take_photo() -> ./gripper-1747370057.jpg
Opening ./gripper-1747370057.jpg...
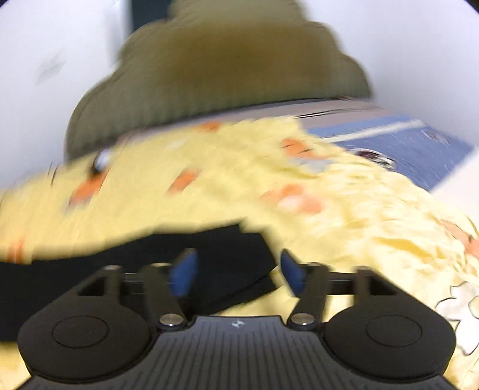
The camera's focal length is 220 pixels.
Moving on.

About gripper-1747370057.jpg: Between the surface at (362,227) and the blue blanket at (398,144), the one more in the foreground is the surface at (362,227).
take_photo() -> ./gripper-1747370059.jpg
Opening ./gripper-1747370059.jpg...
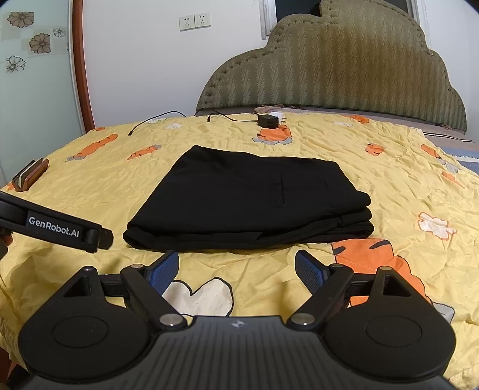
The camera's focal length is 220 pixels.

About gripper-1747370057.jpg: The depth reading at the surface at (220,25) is 92 cm.
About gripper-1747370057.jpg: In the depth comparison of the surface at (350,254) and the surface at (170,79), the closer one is the surface at (350,254).
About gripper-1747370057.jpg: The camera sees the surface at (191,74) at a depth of 102 cm.
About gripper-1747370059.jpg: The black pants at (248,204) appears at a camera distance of 26 cm.
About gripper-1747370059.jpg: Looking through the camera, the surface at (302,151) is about 47 cm away.
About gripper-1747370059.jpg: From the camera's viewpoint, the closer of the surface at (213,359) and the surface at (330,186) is the surface at (213,359).
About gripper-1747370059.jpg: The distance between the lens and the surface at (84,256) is 22 cm.
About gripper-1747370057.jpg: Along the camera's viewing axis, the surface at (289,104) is 118 cm out.
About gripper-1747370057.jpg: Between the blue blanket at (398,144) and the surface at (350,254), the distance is 63 cm.
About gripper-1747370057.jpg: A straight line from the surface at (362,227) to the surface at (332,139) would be 47 cm long.
